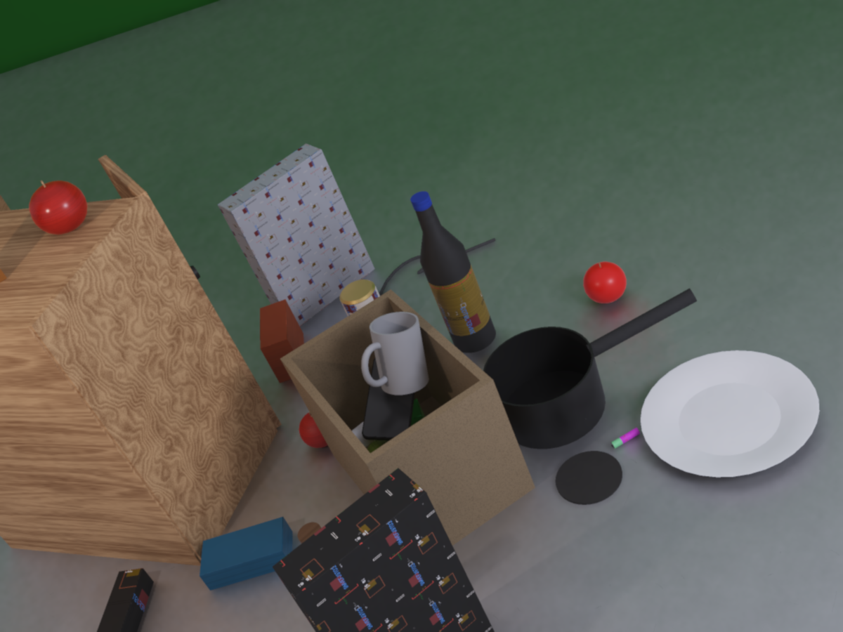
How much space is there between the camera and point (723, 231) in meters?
1.808

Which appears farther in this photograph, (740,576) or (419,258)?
(419,258)

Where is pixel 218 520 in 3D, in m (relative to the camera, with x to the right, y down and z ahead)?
(-0.318, 0.320, 1.634)

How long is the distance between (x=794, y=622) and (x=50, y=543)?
1.161m

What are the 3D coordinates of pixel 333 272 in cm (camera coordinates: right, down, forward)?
(-17.0, -8.4, 201.0)

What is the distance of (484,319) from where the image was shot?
1.754 metres

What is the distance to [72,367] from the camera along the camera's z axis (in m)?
1.369

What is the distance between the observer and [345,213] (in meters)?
1.983

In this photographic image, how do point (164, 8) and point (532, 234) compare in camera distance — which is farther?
point (164, 8)

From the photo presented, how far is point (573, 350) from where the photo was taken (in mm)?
1621

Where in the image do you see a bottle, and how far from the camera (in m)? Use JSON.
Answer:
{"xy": [452, 281], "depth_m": 1.685}

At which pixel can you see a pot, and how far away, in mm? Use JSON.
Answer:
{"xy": [557, 371], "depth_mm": 1669}

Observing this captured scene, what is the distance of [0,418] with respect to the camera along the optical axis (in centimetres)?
148.7

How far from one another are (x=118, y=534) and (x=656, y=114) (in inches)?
52.77

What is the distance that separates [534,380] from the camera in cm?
166.9

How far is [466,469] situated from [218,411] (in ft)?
1.457

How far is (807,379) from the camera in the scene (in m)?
1.467

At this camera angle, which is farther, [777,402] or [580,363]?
[580,363]

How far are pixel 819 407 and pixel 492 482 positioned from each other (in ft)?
1.526
